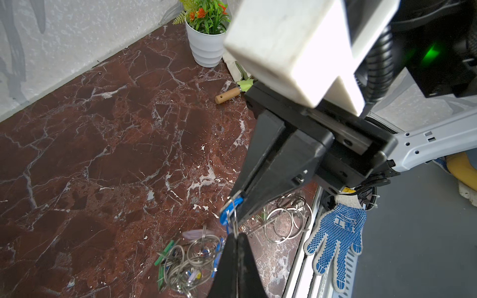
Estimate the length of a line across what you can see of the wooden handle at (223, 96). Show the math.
Real size ≈ 8.7 cm
Edge pixels: (215, 101), (240, 89)
Apparent size = √((240 - 215)² + (101 - 89)²) = 28 px
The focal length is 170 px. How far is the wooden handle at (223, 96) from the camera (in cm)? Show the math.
Distance from the camera = focal length × real size / apparent size = 170 × 8.7 / 28 = 52.8 cm
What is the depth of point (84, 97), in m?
0.44
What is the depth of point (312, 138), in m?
0.11
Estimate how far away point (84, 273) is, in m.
0.30
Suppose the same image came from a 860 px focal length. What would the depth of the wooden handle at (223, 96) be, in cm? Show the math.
Distance from the camera = focal length × real size / apparent size = 860 × 8.7 / 28 = 267.2 cm
